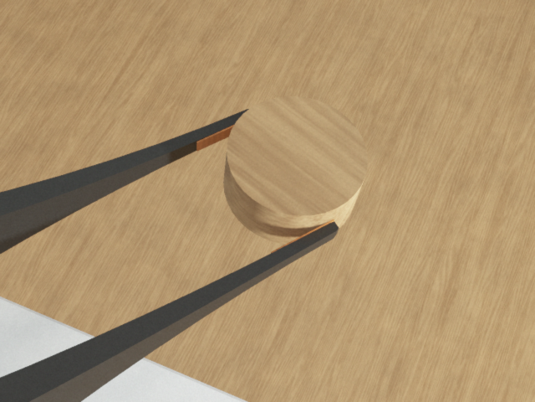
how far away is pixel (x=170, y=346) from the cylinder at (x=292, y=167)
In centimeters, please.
About 107.8 cm apart.
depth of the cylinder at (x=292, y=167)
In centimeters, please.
Close to 27.2 cm.
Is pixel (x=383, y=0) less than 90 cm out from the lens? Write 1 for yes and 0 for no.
0
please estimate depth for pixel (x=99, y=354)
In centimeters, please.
23.5 cm from the camera.
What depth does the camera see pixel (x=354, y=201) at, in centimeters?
It's 27.7 cm away.
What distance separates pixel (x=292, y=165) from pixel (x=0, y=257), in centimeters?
Somewhere around 123.8 cm.
